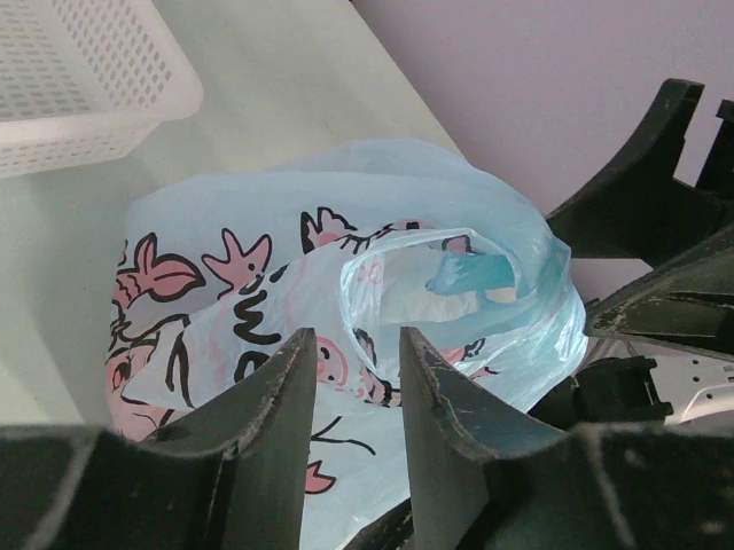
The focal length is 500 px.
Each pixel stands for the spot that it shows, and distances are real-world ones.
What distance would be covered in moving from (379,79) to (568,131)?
306 millimetres

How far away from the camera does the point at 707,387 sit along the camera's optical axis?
0.474 m

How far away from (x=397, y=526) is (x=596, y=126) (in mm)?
624

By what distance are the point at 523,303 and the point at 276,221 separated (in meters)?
0.145

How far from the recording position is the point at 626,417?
1.616 feet

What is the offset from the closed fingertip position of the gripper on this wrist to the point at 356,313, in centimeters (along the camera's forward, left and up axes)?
(6.7, 0.2, 0.2)

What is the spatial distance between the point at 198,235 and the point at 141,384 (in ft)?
0.323

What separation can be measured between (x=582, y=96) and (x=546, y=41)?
99mm

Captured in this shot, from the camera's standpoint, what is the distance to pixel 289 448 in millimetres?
92

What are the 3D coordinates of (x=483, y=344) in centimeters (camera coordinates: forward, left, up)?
(21.5, -5.1, -3.0)

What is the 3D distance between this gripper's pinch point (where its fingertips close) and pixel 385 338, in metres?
0.070

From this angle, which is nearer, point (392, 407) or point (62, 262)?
point (392, 407)

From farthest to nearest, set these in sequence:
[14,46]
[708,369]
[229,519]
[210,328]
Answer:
1. [708,369]
2. [14,46]
3. [210,328]
4. [229,519]

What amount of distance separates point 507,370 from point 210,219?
0.667 ft

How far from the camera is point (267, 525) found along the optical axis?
0.072 m

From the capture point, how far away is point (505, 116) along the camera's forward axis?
32.30 inches

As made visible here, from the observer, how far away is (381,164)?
29.6 centimetres

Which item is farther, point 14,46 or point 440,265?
point 14,46

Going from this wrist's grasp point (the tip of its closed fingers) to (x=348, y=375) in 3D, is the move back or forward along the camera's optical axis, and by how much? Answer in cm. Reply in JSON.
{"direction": "forward", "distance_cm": 6.5}

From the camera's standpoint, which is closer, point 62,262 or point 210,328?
point 210,328

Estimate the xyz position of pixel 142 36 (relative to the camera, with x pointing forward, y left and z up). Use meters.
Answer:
(0.423, 0.195, 0.207)

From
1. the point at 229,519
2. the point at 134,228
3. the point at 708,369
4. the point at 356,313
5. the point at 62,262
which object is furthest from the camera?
the point at 708,369

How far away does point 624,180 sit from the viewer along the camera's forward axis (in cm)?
27.1

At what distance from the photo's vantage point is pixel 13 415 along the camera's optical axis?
1.054ft

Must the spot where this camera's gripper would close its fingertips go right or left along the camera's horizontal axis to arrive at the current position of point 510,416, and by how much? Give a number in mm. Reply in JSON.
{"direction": "right", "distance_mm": 27}

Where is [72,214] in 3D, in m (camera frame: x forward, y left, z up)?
(0.406, 0.245, 0.050)

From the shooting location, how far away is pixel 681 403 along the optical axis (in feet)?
1.564
